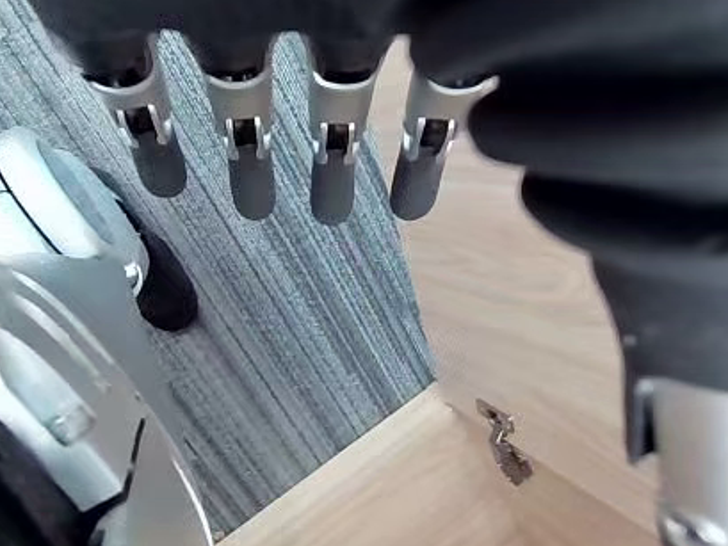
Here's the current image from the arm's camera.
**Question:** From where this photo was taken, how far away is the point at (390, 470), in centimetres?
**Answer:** ~65.2 centimetres.

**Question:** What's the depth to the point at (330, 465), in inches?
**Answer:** ~26.8 inches.

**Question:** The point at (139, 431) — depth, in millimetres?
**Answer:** ~141 millimetres.

